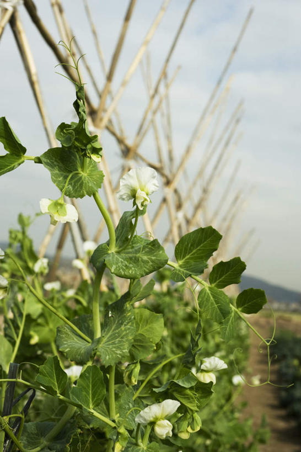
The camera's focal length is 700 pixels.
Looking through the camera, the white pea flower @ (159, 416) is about 532mm away.
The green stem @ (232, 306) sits 598mm from the camera.
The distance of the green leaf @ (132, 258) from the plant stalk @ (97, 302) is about 49mm.
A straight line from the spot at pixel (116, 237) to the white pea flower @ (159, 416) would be 147mm long.
